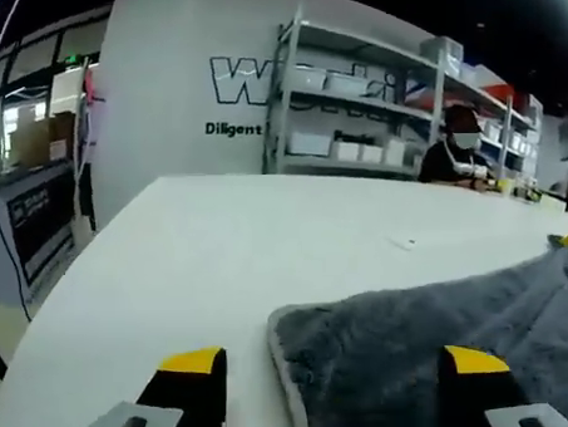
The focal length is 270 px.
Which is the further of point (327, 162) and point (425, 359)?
point (327, 162)

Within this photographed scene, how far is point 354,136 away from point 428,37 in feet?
5.83

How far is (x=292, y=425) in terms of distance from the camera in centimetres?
11.2

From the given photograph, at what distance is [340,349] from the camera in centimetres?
16.1

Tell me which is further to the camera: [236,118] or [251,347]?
[236,118]

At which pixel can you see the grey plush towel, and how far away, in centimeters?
(395, 376), 13.3 centimeters

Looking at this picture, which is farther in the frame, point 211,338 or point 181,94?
point 181,94

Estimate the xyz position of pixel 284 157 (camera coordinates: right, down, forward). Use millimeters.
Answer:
(-7, -435, 2055)

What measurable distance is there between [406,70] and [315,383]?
124.16 inches

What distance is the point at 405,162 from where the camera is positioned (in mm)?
2471

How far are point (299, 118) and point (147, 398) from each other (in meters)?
2.59

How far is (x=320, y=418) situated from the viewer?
10.9 cm

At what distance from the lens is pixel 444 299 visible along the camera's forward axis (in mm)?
213

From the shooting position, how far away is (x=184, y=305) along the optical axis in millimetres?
213

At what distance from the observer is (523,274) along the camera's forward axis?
0.804 ft

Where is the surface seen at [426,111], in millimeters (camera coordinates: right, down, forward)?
(1583, -1224, 2584)

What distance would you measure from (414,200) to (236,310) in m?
0.65

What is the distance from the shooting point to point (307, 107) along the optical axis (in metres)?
2.45
